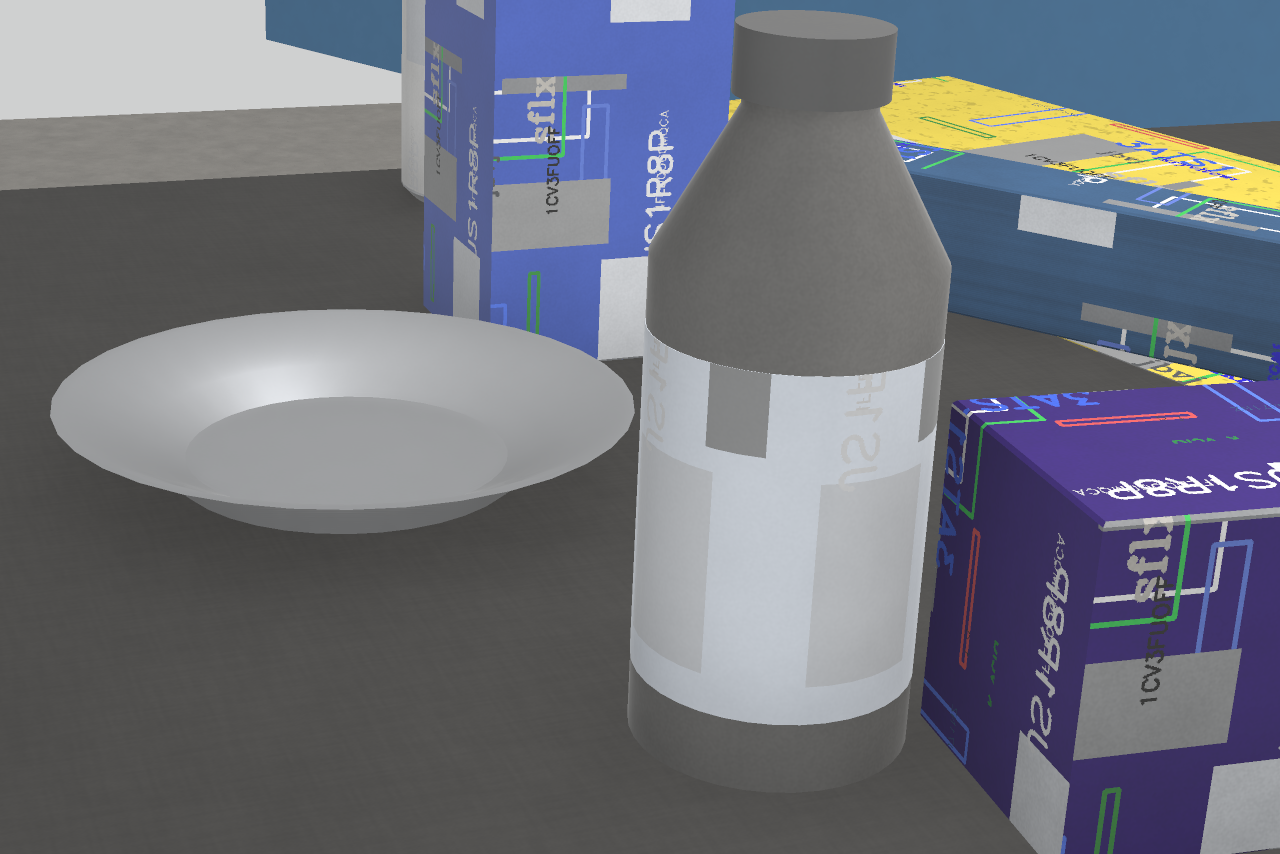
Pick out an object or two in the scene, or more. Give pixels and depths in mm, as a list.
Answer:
- plate (342,416): 585 mm

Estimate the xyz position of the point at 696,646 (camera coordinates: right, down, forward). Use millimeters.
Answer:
(11, 42, 408)

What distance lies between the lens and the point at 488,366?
60.4 centimetres

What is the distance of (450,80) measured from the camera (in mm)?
643

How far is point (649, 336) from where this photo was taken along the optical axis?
1.324 ft

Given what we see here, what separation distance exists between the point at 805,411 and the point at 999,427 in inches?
1.72

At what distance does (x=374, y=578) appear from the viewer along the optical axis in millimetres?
498

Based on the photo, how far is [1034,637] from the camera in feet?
1.283

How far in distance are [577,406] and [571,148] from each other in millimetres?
91

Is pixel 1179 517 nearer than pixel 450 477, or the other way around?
pixel 1179 517

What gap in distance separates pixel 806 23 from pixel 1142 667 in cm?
13.2

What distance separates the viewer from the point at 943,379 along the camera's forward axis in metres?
0.649

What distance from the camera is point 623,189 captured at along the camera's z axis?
633 mm

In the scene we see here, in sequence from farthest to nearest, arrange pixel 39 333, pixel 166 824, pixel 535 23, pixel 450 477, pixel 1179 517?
pixel 39 333, pixel 535 23, pixel 450 477, pixel 166 824, pixel 1179 517

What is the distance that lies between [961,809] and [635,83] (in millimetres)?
282

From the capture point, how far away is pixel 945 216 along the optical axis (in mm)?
703

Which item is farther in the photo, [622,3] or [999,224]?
[999,224]

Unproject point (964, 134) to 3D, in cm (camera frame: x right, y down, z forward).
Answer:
(14.9, -13.4, 96.9)
